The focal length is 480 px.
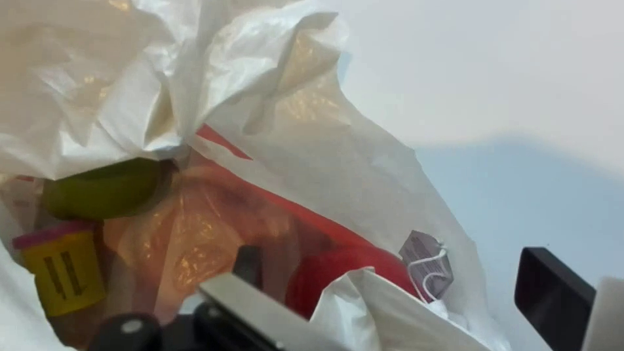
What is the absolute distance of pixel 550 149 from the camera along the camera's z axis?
28.6cm

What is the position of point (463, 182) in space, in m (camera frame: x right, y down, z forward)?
(0.092, 0.004, 0.296)

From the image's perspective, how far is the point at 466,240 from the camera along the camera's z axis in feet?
0.933

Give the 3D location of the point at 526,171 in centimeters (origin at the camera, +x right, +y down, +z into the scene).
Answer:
(12.7, -0.2, 28.8)

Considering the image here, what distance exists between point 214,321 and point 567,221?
24.4cm

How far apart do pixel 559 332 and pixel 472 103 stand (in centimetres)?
18.6

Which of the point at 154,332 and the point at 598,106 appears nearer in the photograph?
the point at 154,332

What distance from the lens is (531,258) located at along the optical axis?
154 millimetres

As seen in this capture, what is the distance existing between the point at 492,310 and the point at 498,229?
49 mm

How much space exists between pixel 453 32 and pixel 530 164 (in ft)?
0.307

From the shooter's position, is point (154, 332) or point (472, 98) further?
point (472, 98)

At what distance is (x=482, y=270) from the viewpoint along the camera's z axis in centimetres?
28.4

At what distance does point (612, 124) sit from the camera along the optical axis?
0.280m

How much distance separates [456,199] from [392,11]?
12.7cm

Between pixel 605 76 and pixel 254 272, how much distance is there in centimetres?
25.2

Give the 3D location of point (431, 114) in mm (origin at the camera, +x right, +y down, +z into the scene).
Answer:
(74, -38, 304)

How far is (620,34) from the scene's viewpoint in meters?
0.284

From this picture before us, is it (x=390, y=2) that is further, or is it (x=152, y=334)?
(x=390, y=2)

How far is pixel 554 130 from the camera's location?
287mm

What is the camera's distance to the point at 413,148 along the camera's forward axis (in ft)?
0.999

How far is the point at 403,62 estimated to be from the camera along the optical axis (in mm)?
311
